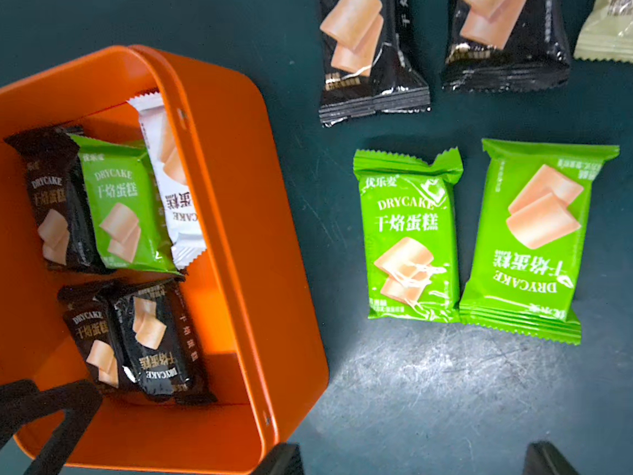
* **deeper of pixel (443, 432) and pixel (62, 314):** pixel (62, 314)
* **pixel (254, 201) distance from viewpoint:** 7.5 inches
* **more remote of pixel (220, 389) and pixel (372, 210):** pixel (220, 389)
* **foreground pick, pixel (119, 214) vs pixel (466, 224):** pixel (466, 224)
* **true distance pixel (443, 432) to pixel (119, 214):** 8.9 inches
* **pixel (254, 201) → pixel (466, 224) length:** 4.1 inches
